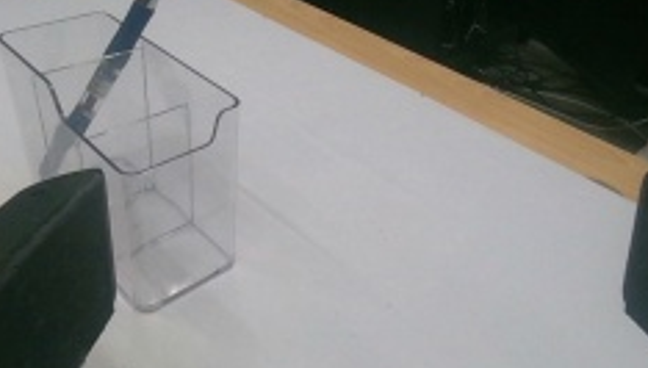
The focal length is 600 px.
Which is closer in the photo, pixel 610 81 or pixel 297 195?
pixel 297 195

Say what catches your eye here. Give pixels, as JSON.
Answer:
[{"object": "holder", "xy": [134, 159]}]

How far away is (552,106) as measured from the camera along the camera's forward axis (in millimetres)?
2002

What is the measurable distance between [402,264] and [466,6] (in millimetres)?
1895

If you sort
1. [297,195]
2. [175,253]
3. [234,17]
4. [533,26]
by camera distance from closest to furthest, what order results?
[175,253] → [297,195] → [234,17] → [533,26]

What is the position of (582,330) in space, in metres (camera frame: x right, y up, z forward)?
(0.133, -0.075, 0.317)

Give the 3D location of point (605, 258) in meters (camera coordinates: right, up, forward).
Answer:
(0.166, -0.044, 0.363)

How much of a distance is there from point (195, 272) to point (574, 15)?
208.6 centimetres

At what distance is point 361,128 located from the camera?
45.3 centimetres

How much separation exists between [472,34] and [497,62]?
17.7 centimetres

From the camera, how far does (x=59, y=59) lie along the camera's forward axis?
32.0 centimetres

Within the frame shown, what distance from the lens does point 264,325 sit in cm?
29.8

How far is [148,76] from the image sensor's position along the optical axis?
31.8cm

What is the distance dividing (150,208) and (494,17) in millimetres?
2196

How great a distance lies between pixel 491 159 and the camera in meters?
0.438

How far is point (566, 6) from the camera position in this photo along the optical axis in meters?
2.088

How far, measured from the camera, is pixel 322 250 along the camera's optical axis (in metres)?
0.344

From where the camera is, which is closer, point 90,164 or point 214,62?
point 90,164
